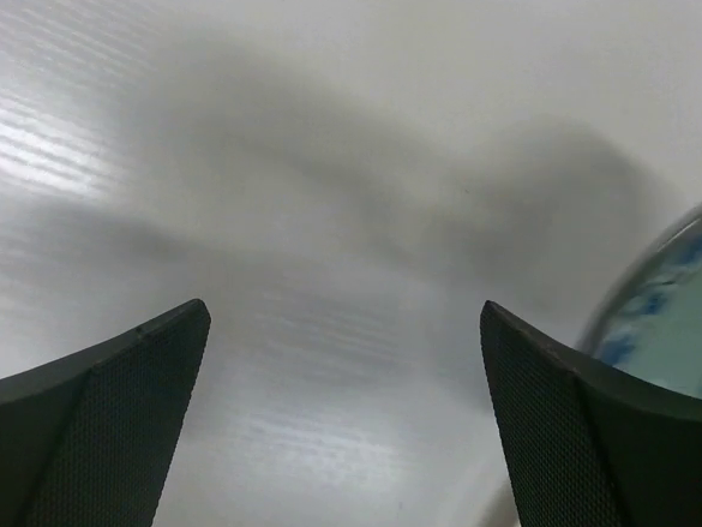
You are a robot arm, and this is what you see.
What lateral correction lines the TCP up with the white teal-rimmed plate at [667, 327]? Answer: right by 91 millimeters
